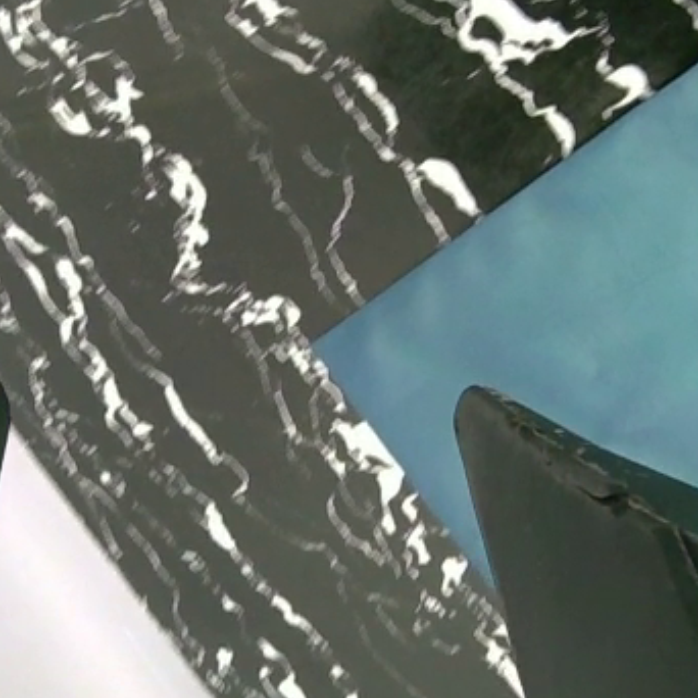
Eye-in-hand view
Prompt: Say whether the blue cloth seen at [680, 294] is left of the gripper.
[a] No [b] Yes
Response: a

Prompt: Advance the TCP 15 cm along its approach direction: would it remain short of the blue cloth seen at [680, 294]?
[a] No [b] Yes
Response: a

